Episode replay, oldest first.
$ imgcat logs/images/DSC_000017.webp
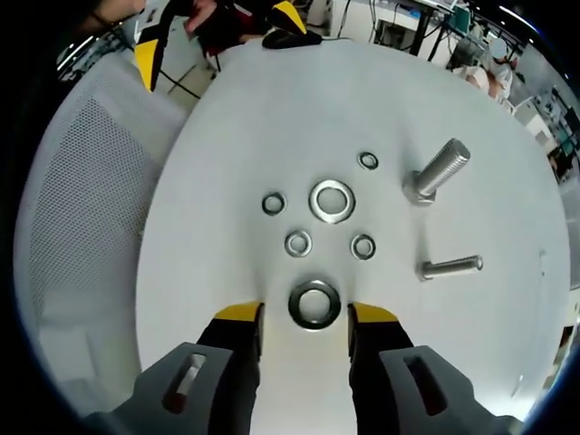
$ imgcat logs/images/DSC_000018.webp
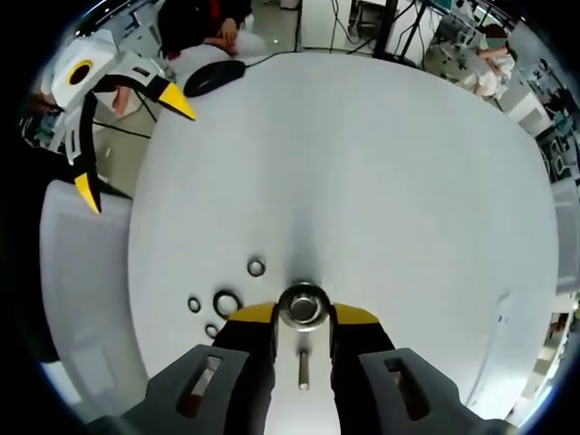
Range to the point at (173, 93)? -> I'd say 12.6 cm.
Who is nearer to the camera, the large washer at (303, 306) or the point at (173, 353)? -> Looks like the large washer at (303, 306).
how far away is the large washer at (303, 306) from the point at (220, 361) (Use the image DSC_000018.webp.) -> Best guess: 8.1 cm.
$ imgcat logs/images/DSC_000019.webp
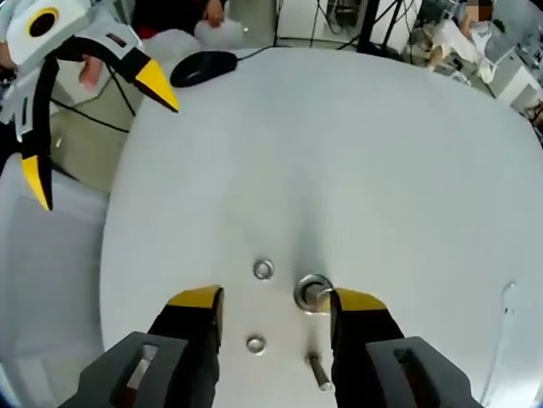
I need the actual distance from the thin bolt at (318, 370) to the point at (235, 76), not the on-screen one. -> ~37.9 cm
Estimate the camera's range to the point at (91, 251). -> About 21.2 cm from the camera.
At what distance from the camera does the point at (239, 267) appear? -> Its depth is about 20.3 cm.
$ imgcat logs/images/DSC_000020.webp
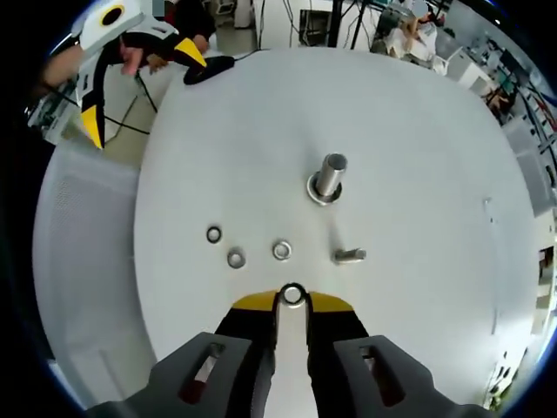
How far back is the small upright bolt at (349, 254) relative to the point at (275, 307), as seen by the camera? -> Estimated 4.9 cm.
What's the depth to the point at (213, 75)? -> The camera is 27.1 cm from the point at (213, 75).
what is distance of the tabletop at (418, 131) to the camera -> 22.8 cm.
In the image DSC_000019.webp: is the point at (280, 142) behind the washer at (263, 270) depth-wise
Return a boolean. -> True
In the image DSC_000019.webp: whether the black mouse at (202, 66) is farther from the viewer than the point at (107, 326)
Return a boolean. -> True
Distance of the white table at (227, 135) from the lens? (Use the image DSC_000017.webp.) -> 17.4 cm from the camera.
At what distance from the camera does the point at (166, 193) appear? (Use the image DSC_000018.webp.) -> Looks like 21.0 cm.
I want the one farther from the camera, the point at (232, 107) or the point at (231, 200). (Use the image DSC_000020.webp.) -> It would be the point at (232, 107).
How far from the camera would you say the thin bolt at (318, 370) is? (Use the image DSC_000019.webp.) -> The camera is 13.9 cm from the thin bolt at (318, 370).
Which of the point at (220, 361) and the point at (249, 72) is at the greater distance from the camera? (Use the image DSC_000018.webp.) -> It's the point at (249, 72).
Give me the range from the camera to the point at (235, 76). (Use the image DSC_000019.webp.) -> About 28.9 cm.
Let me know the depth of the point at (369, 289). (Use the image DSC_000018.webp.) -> Roughly 17.9 cm from the viewpoint.
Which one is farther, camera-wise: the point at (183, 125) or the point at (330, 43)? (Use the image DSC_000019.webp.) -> Looks like the point at (330, 43).
